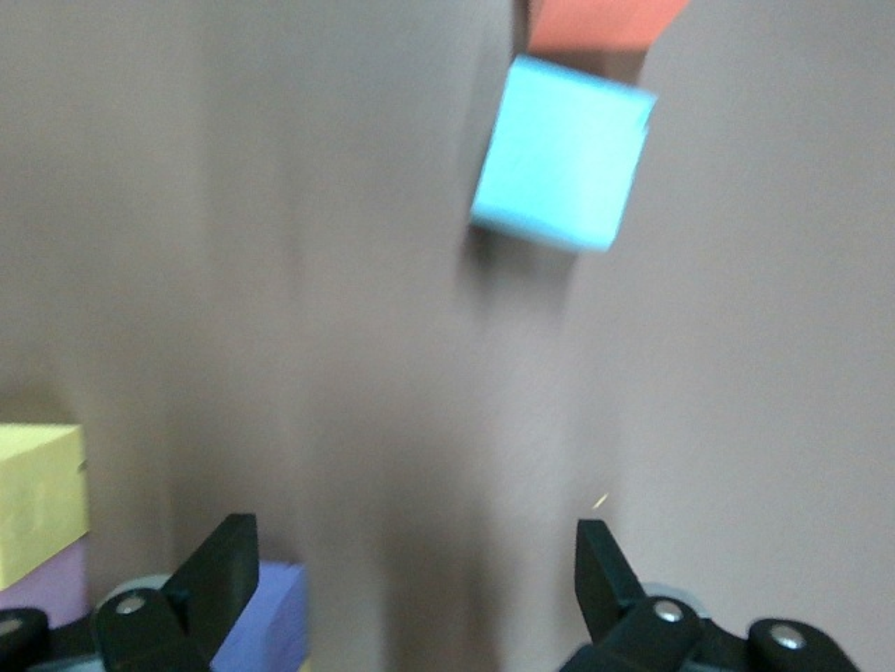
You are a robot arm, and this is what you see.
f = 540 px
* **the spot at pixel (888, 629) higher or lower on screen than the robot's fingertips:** lower
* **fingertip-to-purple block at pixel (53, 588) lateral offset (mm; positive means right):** -202
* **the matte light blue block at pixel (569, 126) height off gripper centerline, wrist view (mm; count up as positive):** 142
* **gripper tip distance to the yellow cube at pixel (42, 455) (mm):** 224
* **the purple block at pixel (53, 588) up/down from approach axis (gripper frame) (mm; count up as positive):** -80
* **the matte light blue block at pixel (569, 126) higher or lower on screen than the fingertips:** higher
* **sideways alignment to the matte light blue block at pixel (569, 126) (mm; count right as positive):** 57
